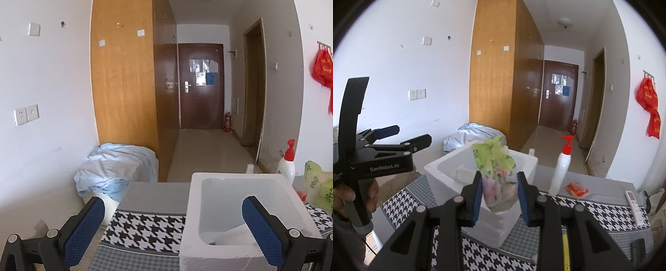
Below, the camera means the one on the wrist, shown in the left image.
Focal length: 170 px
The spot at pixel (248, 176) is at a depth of 0.26 m.
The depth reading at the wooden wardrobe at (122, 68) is 1.29 m.
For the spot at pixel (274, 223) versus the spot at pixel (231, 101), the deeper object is the spot at pixel (231, 101).
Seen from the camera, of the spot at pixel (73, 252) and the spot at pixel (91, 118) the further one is the spot at pixel (91, 118).
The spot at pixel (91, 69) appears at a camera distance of 1.33 m.
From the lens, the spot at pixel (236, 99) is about 3.18 m away.
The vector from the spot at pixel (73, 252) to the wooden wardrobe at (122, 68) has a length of 1.42 m.
